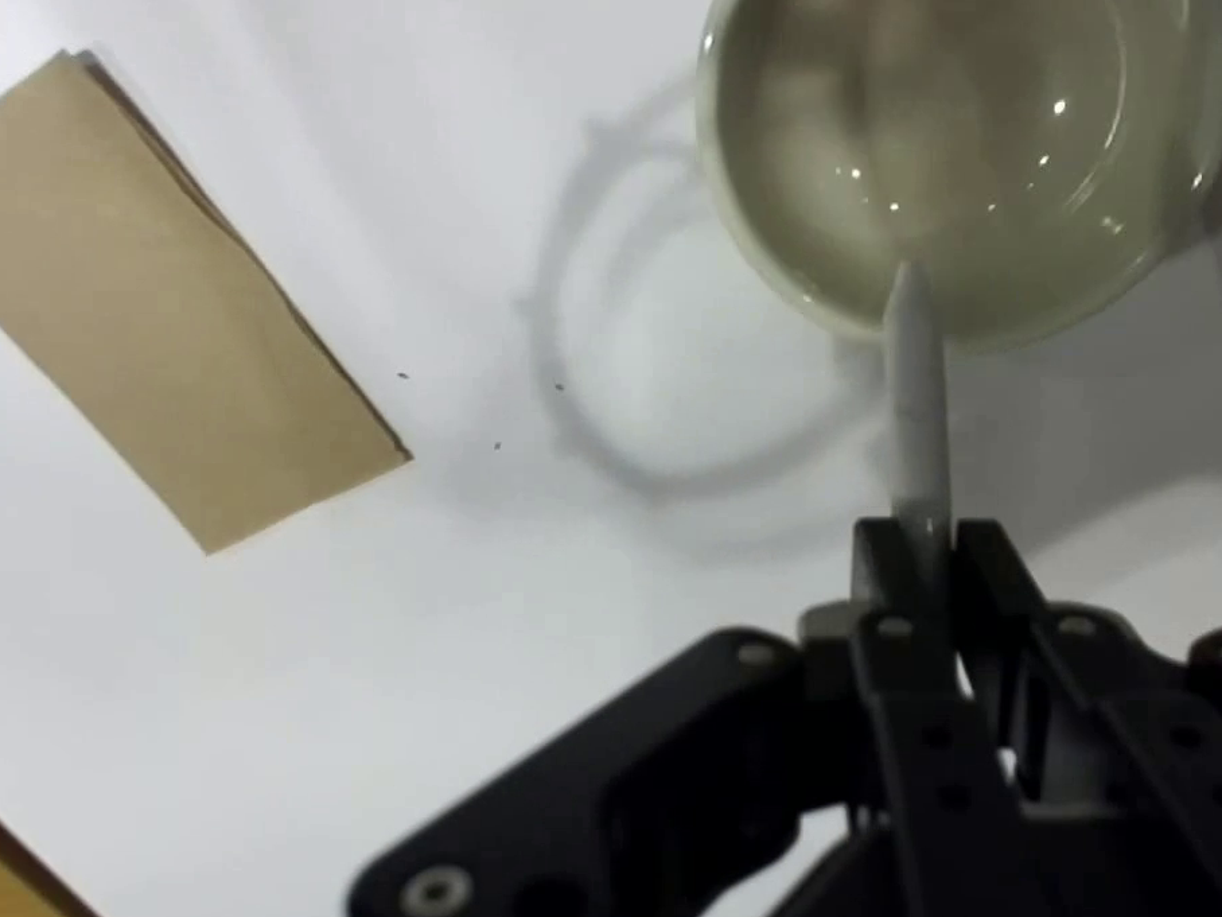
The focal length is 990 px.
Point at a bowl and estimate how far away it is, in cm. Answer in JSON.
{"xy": [975, 132], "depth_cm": 30.3}
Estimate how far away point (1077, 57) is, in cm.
28.9
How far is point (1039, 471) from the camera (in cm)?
37.3
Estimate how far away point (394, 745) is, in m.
0.470
